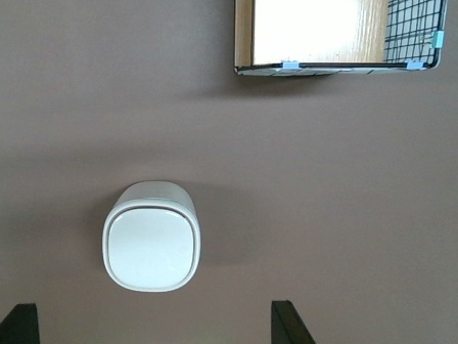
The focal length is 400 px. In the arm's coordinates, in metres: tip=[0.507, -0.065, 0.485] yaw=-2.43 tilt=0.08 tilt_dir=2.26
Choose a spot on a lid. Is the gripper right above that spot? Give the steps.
Lid: at (150, 256)
Going straight down, the gripper lands at: (179, 132)
Gap right in the image ~ -0.041 m
Gap up in the image ~ -0.150 m
Image right, in the arm's axes = (cos(yaw), sin(yaw)) = (cos(-2.43), sin(-2.43)) = (-0.757, -0.653)
Image up, in the arm's axes = (-sin(yaw), cos(yaw)) = (0.653, -0.757)
Move = gap right * image right + gap up * image up = -0.041 * (-0.757, -0.653) + (-0.150) * (0.653, -0.757) = (-0.067, 0.140) m
New position = tip + move = (0.507, -0.065) + (-0.067, 0.140) = (0.440, 0.075) m
Distance to move = sqrt((-0.067)**2 + 0.140**2) = 0.155 m
Lined up (within 0.02 m)? 0.155 >= 0.02, so no
